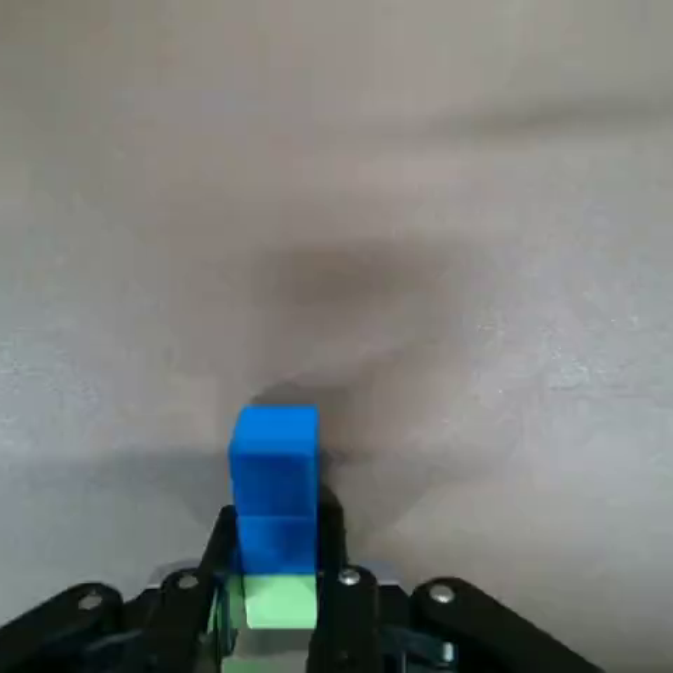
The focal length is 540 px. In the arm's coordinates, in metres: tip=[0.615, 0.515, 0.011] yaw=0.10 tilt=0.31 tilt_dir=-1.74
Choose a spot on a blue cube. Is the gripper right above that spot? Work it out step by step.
Blue cube: pixel (275, 460)
Where the gripper would land: (286, 529)
Error right in the image ≈ 0.001 m
Error up in the image ≈ 0.038 m
Image right, in the arm's axes = (cos(yaw), sin(yaw)) = (cos(0.10), sin(0.10)) = (0.995, 0.100)
Image up, in the arm's axes = (-sin(yaw), cos(yaw)) = (-0.100, 0.995)
Move = error right × image right + error up × image up = 0.001 × (0.995, 0.100) + 0.038 × (-0.100, 0.995) = (-0.003, 0.038) m
Target = tip + move = (0.615, 0.515) + (-0.003, 0.038) = (0.612, 0.553) m
Length of the move = √((-0.003)² + 0.038²) = 0.038 m
Lined up (within 0.02 m)? 0.038 ≥ 0.02, so no
